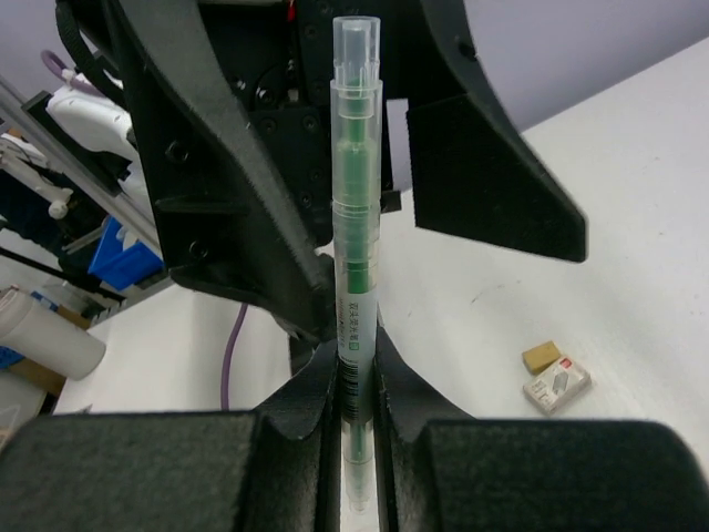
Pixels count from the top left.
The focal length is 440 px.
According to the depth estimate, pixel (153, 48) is 0.093 m from the camera.
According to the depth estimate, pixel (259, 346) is 0.625 m from the camera.
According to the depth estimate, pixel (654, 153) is 0.532 m from the camera.
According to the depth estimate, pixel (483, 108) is 0.138 m from the camera.
